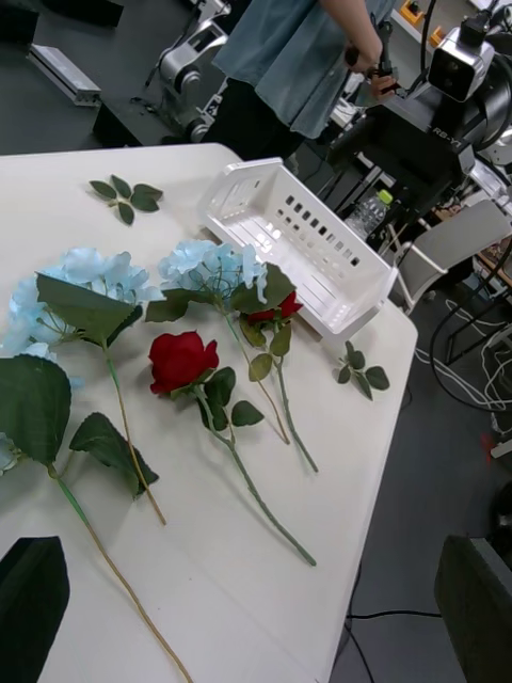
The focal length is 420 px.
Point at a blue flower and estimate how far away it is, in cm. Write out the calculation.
Location: (194, 264)
Opposite edges: (159, 264), (266, 277)
Size in the image = √((266 - 159)² + (277 - 264)²) = 108 px
Real size ≈ 15.3 cm
Distance from the camera = focal length · real size / size in the image = 420 · 15.3 / 108 = 59.5 cm
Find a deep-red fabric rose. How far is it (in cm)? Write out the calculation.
Location: (173, 361)
Opposite edges: (153, 363), (218, 361)
Size in the image = √((218 - 153)² + (363 - 361)²) = 65 px
Real size ≈ 7.5 cm
Distance from the camera = focal length · real size / size in the image = 420 · 7.5 / 65 = 48.5 cm
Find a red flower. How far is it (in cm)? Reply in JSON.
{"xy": [290, 304], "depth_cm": 65.4}
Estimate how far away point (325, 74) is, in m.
1.245
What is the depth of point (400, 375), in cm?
87.8
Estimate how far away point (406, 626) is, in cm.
150.9
